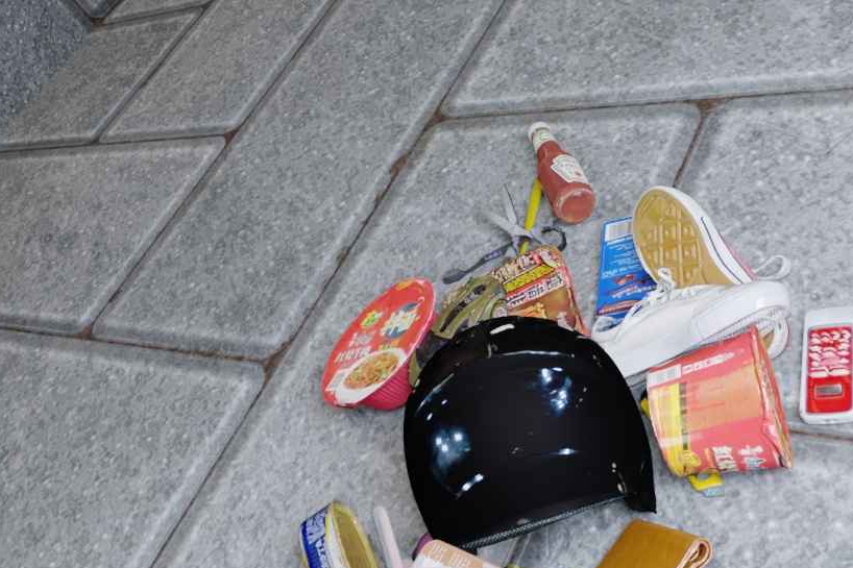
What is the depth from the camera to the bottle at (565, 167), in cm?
130.7
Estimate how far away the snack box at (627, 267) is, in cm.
114.5
